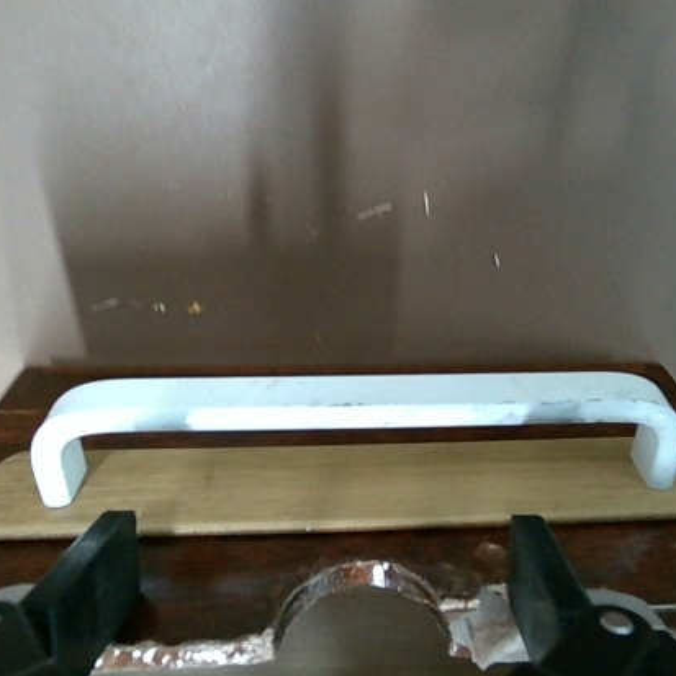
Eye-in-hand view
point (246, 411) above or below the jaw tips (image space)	above
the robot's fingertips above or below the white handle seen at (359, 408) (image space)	below
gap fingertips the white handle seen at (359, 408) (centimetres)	3.4
